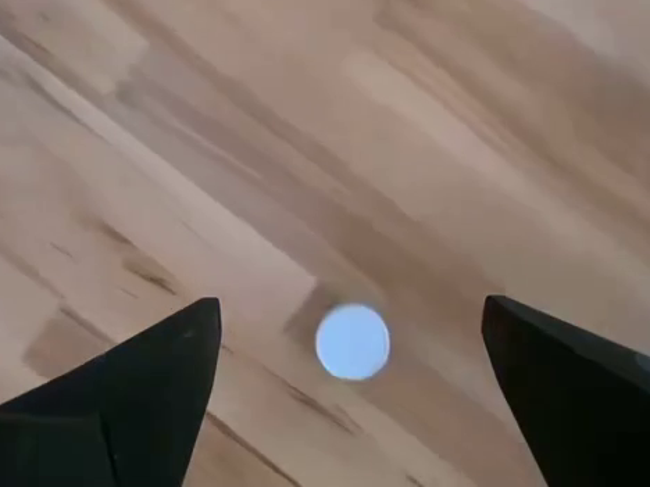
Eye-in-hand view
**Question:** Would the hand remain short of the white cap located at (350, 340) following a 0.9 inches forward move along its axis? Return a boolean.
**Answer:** true

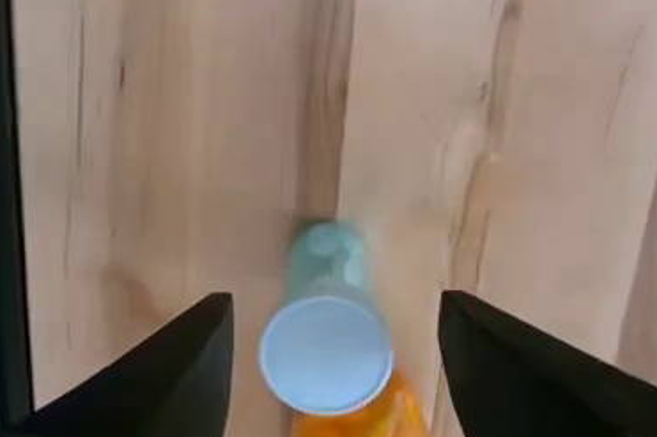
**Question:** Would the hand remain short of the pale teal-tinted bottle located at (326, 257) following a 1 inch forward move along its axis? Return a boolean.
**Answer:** true

